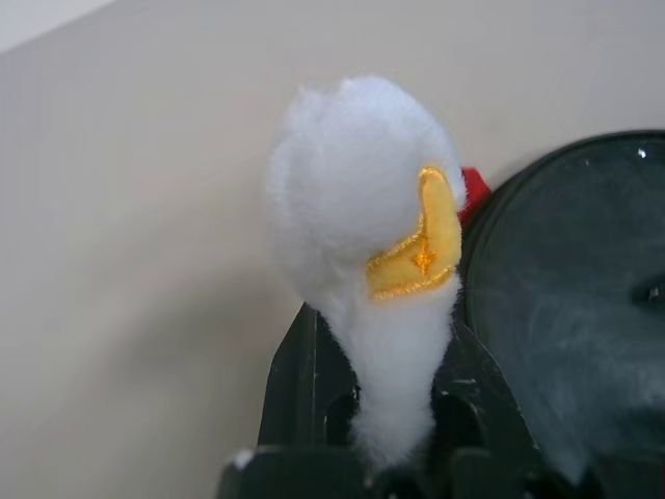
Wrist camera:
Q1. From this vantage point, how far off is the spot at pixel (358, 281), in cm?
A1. Looks like 6.5 cm.

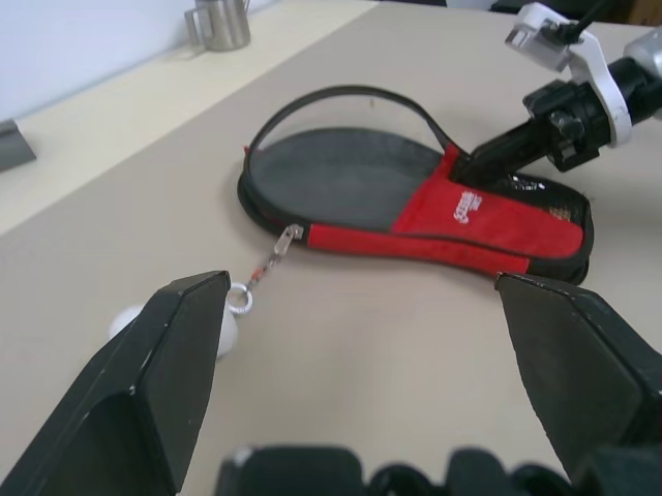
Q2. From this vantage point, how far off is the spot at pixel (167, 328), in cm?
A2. Looks like 6.7 cm.

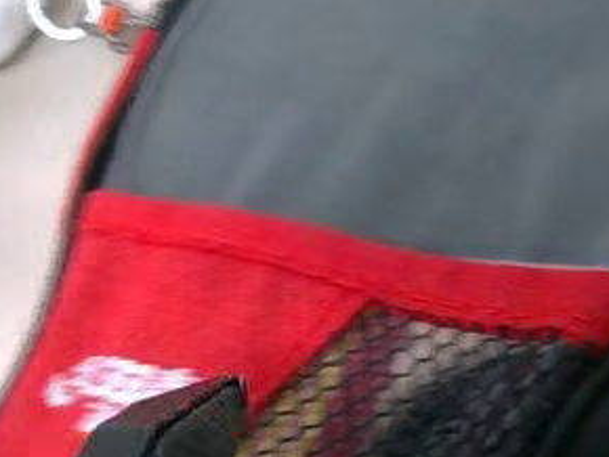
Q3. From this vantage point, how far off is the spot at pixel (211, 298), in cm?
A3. Looks like 14.6 cm.

